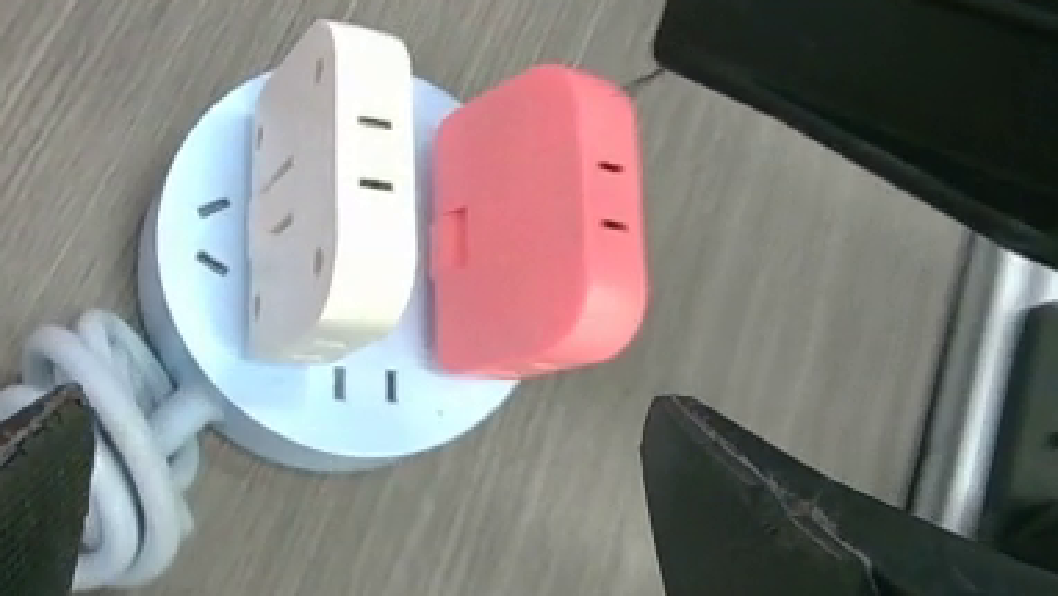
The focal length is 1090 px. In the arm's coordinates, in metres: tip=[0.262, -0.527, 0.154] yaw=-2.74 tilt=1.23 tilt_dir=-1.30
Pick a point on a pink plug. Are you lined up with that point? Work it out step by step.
Pink plug: at (538, 198)
Going straight down, the gripper lands at: (209, 517)
Error right in the image ~ 0.054 m
Error up in the image ~ 0.060 m
Image right, in the arm's axes = (cos(yaw), sin(yaw)) = (cos(-2.74), sin(-2.74)) = (-0.920, -0.391)
Image up, in the arm's axes = (-sin(yaw), cos(yaw)) = (0.391, -0.920)
Move = error right * image right + error up * image up = 0.054 * (-0.920, -0.391) + 0.060 * (0.391, -0.920) = (-0.026, -0.076) m
New position = tip + move = (0.262, -0.527) + (-0.026, -0.076) = (0.236, -0.603) m
Length of the move = sqrt((-0.026)**2 + (-0.076)**2) = 0.080 m
Lined up (within 0.02 m)? 0.080 >= 0.02, so no
